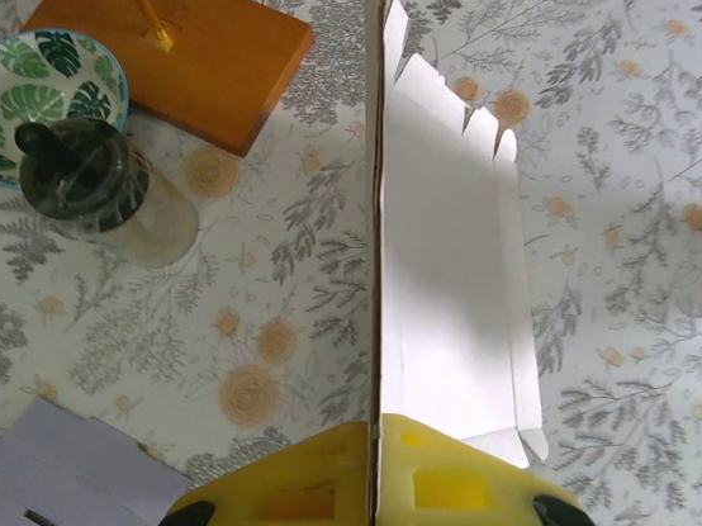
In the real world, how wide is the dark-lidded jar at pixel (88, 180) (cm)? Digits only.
6.1
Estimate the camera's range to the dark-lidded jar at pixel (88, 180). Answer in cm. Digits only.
26.3
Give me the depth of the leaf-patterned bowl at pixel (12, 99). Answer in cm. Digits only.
36.6
